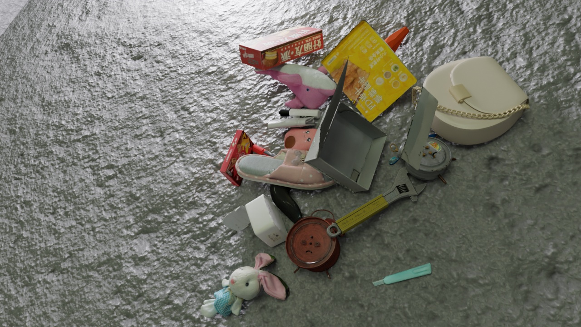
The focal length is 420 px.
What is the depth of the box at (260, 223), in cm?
101.7
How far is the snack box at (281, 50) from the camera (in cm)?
123.7
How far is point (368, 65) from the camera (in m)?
1.069
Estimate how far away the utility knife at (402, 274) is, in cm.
88.0
